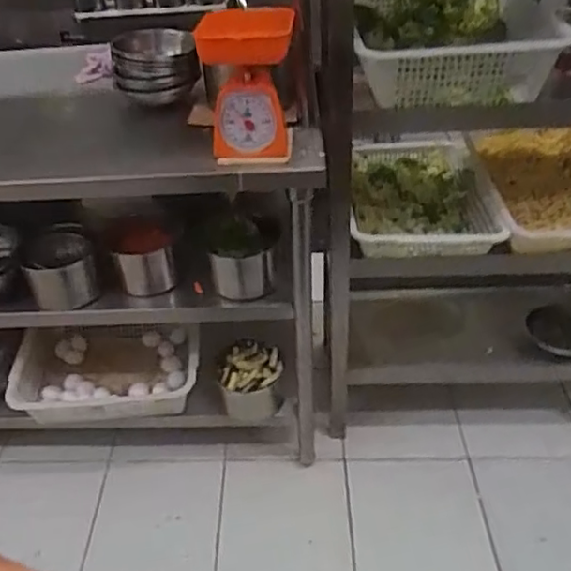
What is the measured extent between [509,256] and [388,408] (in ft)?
1.855

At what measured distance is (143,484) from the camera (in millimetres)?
1608

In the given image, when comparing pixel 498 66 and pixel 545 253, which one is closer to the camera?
pixel 498 66

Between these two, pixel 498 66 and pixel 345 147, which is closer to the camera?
pixel 498 66

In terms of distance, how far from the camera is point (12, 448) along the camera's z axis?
1.614 metres

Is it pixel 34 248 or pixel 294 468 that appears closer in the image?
pixel 34 248

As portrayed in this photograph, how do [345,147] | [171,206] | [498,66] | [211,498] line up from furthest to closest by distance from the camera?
[211,498], [171,206], [345,147], [498,66]

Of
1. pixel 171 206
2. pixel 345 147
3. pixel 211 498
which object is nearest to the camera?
pixel 345 147

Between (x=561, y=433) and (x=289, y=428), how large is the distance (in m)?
0.697

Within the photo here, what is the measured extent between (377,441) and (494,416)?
1.062 ft

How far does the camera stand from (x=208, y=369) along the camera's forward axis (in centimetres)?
150.0

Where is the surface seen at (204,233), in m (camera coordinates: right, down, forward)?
(-0.175, -0.112, 1.328)

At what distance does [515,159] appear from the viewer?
1.468 metres

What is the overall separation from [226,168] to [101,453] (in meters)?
0.971

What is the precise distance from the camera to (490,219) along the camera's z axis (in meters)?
1.338

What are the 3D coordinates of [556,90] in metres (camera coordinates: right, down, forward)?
(0.460, -0.333, 1.076)

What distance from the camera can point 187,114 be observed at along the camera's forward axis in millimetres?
1196

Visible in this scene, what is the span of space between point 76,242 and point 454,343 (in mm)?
998

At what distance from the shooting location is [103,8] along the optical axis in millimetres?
2133

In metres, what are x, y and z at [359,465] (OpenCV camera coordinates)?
(0.185, 0.455, 1.615)

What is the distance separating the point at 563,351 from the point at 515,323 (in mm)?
148

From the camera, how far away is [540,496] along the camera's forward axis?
60.82 inches

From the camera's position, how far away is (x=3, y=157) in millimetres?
1294
